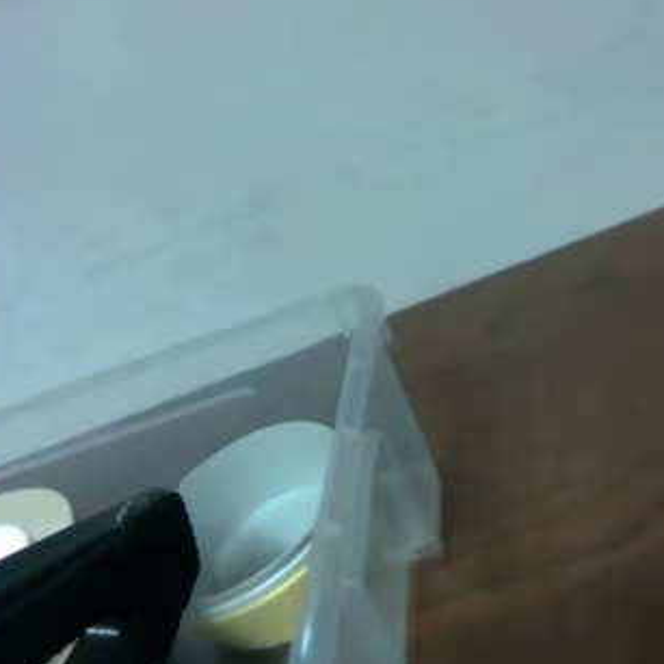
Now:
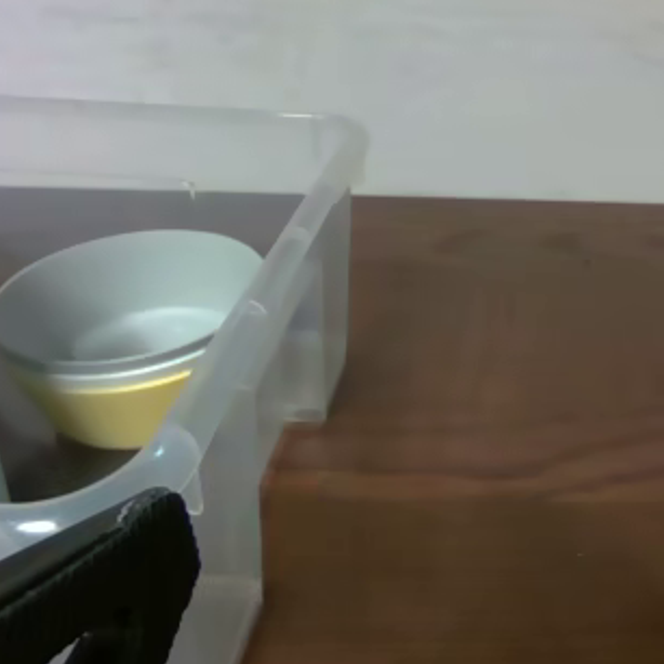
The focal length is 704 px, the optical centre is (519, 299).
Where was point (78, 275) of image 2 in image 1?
[194, 505]
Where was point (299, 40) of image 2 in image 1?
[295, 203]
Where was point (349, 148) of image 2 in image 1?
[367, 307]
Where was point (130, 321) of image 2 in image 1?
[251, 521]
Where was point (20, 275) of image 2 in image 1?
hidden
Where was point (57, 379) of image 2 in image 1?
[211, 612]
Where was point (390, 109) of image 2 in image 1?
[396, 226]
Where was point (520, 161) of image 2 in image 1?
[528, 220]
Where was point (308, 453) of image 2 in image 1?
[438, 584]
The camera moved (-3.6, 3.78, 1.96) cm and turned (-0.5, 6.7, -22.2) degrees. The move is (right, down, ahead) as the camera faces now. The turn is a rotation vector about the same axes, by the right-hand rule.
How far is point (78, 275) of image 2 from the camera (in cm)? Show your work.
Match in image 1: (194, 505)
Lens distortion: small
Corrected for the turn = (194, 505) rotated by (0.5, -6.7, 22.2) degrees = (32, 349)
Disparity in y = 349 − 275 = 74 px
Pixels from centre = 349 − 299 = 50 px
Depth = (focal length × move down − pixels from centre × move ahead) / disparity = (704 × 3.78 − 50 × 1.96) / 74 = (2661.12 − 98) / 74 = 2563.12 / 74 = 34.6 cm
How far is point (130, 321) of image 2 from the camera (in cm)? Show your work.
Match in image 1: (251, 521)
Lens distortion: small
Corrected for the turn = (251, 521) rotated by (0.5, -6.7, 22.2) degrees = (86, 387)
Disparity in y = 387 − 321 = 66 px
Pixels from centre = 387 − 299 = 88 px
Depth = (focal length × move down − pixels from centre × move ahead) / disparity = (704 × 3.78 − 88 × 1.96) / 66 = (2661.12 − 172.48) / 66 = 2488.64 / 66 = 37.7 cm
